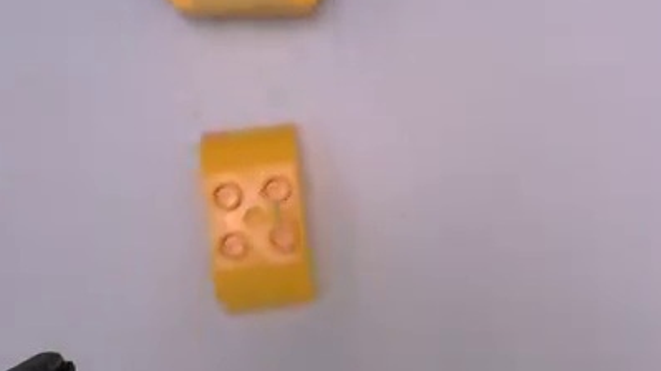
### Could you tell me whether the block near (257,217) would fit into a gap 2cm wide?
no

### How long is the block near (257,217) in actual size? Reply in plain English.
About 5.9cm.

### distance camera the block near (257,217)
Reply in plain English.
Estimated at 21.0cm.

